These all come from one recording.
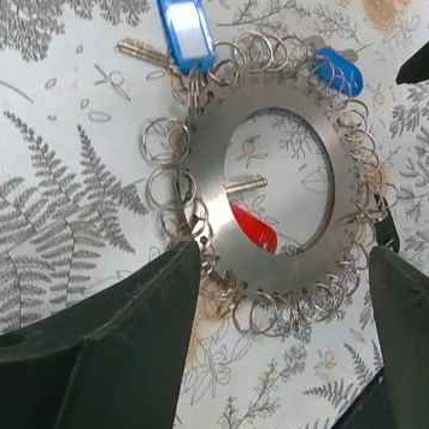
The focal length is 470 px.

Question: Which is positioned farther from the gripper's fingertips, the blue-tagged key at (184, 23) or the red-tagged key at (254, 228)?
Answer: blue-tagged key

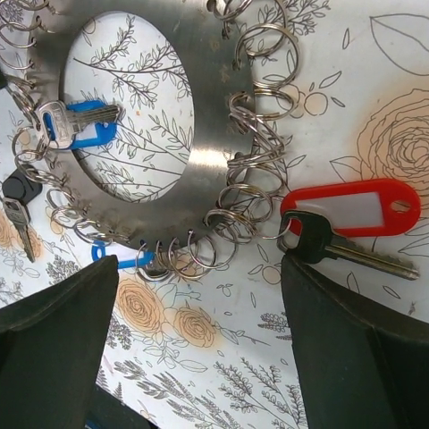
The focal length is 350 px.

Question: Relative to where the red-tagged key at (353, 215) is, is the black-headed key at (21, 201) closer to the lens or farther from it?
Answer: farther

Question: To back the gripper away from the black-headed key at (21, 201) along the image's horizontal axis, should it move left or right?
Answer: right

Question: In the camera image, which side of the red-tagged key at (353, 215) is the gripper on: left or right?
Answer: left

